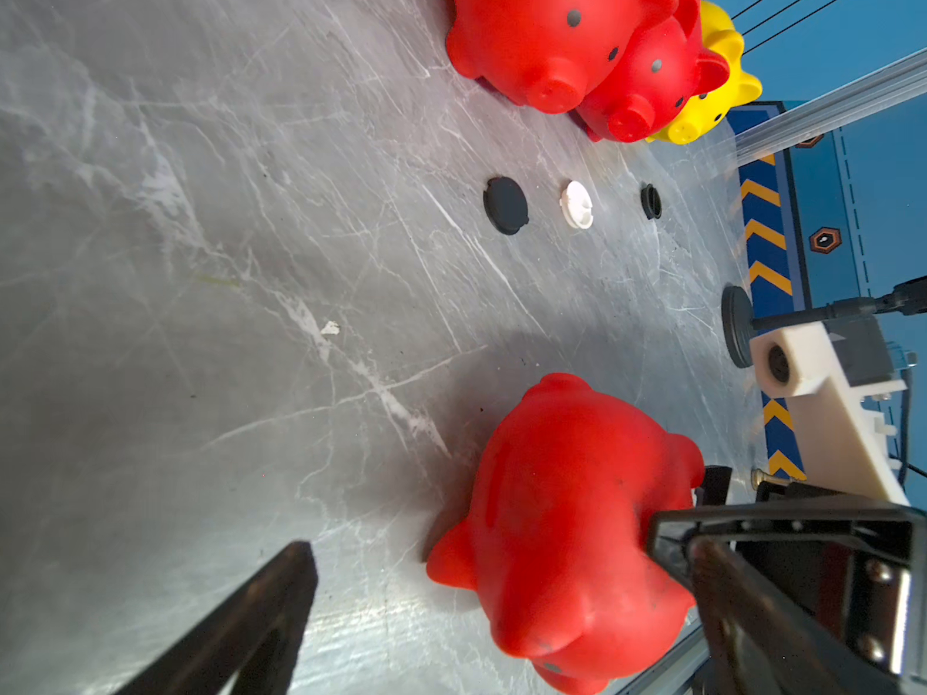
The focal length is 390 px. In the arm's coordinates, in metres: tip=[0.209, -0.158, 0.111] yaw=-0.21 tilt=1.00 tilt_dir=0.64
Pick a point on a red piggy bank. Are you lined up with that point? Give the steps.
Red piggy bank: at (584, 467)
Where the gripper would land, going straight down: (334, 506)
Offset right in the image ≈ 0.061 m
Offset up in the image ≈ 0.016 m
Image right, in the arm's axes = (cos(yaw), sin(yaw)) = (cos(-0.21), sin(-0.21)) = (0.978, -0.208)
Image up, in the arm's axes = (-sin(yaw), cos(yaw)) = (0.208, 0.978)
Move = offset right × image right + offset up × image up = 0.061 × (0.978, -0.208) + 0.016 × (0.208, 0.978) = (0.063, 0.003) m
Goal = tip + move = (0.209, -0.158) + (0.063, 0.003) = (0.272, -0.155) m
Distance to move = √(0.063² + 0.003²) = 0.063 m
Lined up (within 0.02 m)? 0.063 ≥ 0.02, so no
